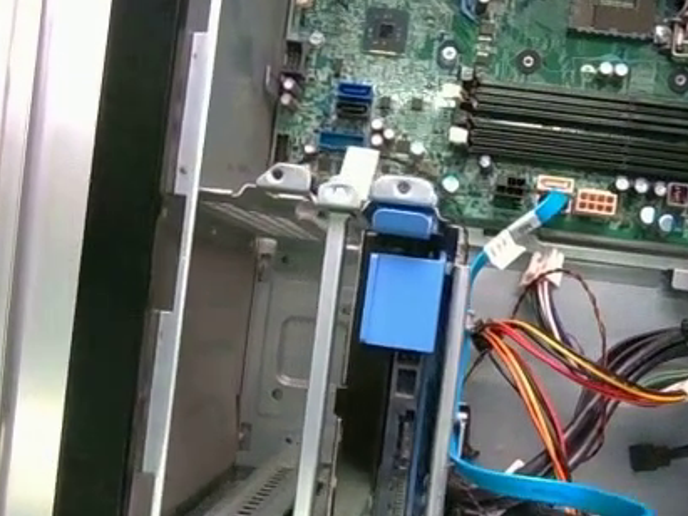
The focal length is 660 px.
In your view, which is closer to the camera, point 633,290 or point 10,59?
point 633,290

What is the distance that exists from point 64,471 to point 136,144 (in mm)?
89

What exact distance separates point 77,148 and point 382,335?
0.256 meters

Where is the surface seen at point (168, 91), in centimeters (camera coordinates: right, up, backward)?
(-4.6, 4.3, -18.4)

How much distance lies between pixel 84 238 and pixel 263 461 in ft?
0.646

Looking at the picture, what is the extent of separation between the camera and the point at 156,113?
0.604ft

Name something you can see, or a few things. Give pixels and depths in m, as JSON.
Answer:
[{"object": "disk", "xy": [402, 300], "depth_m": 0.187}, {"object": "drive cage", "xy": [241, 411], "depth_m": 0.347}]

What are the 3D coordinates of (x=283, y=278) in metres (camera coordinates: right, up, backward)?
(-0.031, -0.012, -0.351)

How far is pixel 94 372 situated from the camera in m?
0.181

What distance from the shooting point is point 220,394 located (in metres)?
0.303

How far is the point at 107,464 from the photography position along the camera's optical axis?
17.9cm

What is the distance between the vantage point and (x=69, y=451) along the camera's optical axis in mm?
180

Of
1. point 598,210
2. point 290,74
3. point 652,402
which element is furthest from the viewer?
point 290,74

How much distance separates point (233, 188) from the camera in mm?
301

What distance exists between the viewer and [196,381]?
0.891ft

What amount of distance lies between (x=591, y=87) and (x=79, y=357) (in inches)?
10.32

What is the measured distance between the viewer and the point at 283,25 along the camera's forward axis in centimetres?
34.0

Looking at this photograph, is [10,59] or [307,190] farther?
[10,59]
